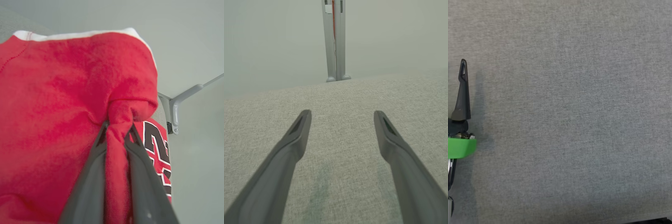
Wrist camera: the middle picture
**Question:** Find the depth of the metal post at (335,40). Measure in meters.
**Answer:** The depth is 0.541m.

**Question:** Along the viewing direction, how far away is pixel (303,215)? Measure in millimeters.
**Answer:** Depth: 105mm.

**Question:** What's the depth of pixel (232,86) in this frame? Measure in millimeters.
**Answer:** Around 540mm.

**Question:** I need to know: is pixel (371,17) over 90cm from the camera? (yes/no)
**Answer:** no

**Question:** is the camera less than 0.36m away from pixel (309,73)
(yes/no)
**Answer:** no

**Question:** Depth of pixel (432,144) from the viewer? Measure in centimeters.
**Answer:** The camera is 14.7cm from pixel (432,144).

